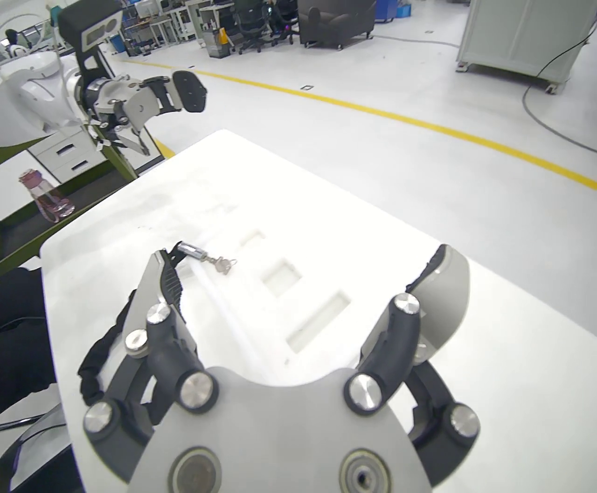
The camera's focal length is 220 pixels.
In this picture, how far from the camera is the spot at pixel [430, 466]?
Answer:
5.4 cm
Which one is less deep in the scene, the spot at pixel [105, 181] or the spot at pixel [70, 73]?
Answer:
the spot at pixel [70, 73]
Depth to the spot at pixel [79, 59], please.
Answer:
23.5 cm
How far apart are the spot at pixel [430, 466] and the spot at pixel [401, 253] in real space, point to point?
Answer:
32.6 cm
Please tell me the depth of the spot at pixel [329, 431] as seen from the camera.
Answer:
5.0 cm
